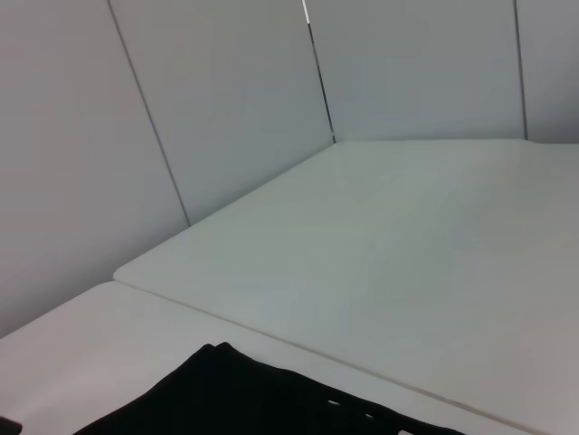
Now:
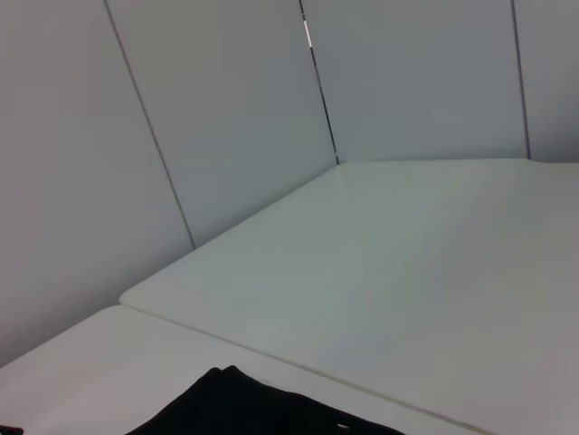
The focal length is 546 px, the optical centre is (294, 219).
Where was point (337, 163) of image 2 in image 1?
[334, 142]
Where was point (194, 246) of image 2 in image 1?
[188, 224]
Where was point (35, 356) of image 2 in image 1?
[28, 331]
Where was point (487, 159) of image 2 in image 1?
[484, 141]
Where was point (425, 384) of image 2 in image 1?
[418, 363]
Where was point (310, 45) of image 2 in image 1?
[308, 21]
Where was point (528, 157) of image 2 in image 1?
[526, 137]
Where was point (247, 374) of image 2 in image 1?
[240, 351]
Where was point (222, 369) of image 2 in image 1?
[215, 345]
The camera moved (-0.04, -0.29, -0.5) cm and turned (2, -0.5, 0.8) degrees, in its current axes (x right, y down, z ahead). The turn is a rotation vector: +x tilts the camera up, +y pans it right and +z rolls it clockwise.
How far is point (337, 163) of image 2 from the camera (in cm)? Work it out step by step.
Match in image 1: (334, 142)
Lens distortion: small
Without the rotation = (334, 142) rotated by (-2, 0.5, -0.8) degrees = (338, 161)
Parallax in y = 161 - 163 = -2 px, too small to triangulate
Estimated depth ≈ 120.4 cm
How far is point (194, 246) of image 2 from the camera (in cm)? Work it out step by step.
Match in image 1: (188, 224)
Lens distortion: small
Without the rotation = (188, 224) rotated by (-2, 0.5, -0.8) degrees = (193, 244)
Parallax in y = 244 - 246 = -2 px, too small to triangulate
Estimated depth ≈ 98.9 cm
